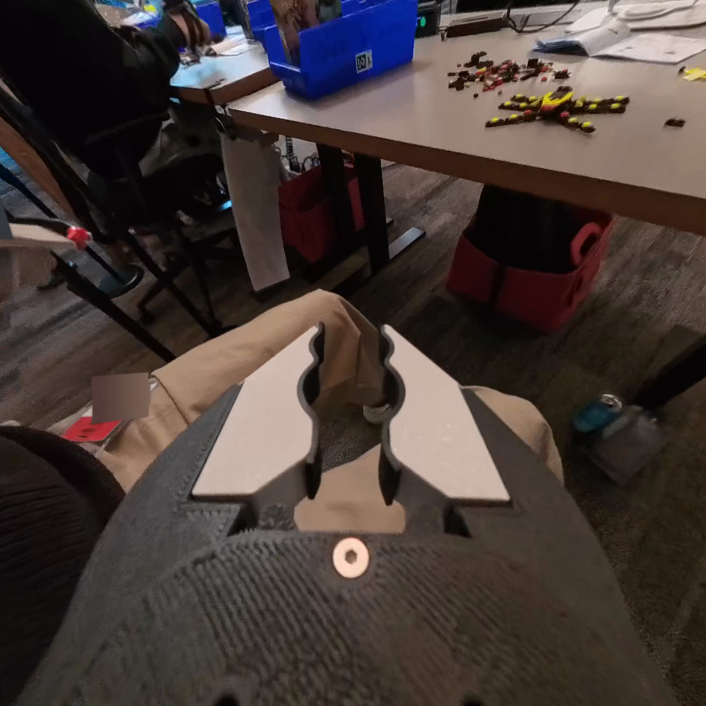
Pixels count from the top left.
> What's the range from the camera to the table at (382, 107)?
The table at (382, 107) sits about 545mm away.
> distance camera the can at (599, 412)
Somewhere near 727mm.
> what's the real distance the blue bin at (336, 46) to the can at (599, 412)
Best guess: 1007mm.
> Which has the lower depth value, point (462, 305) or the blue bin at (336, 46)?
The nearer one is the blue bin at (336, 46).
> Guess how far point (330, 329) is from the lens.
Point (330, 329) sits about 374mm away.
